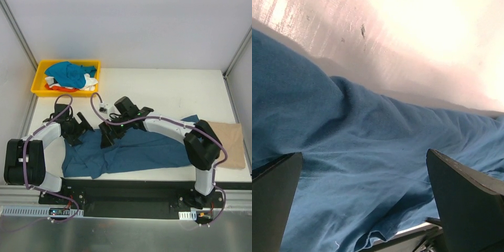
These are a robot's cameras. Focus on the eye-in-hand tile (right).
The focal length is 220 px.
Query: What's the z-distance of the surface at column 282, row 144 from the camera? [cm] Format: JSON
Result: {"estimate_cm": 11.4}
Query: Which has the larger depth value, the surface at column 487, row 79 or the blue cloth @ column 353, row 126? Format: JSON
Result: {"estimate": "surface at column 487, row 79"}
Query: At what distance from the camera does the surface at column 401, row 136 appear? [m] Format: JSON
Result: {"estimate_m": 0.163}
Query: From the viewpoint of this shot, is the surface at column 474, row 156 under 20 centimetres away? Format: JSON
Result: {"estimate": false}
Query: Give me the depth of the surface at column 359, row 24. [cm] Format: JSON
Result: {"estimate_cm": 12.5}
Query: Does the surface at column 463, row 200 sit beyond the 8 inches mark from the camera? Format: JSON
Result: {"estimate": false}
